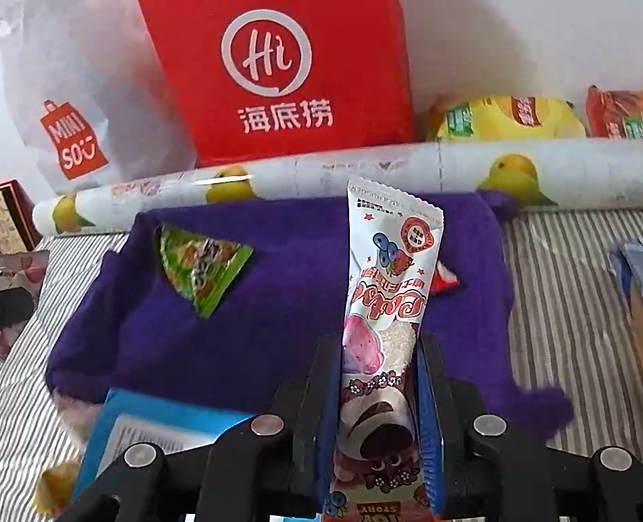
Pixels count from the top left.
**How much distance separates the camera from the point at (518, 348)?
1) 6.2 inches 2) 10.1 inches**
2

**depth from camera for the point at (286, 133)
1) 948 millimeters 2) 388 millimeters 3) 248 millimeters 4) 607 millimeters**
2

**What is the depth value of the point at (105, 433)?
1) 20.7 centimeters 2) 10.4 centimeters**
1

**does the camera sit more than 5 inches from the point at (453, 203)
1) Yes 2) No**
1

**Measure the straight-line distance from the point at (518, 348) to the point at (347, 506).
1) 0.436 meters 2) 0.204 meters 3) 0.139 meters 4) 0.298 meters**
2

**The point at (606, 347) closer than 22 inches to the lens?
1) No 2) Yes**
2

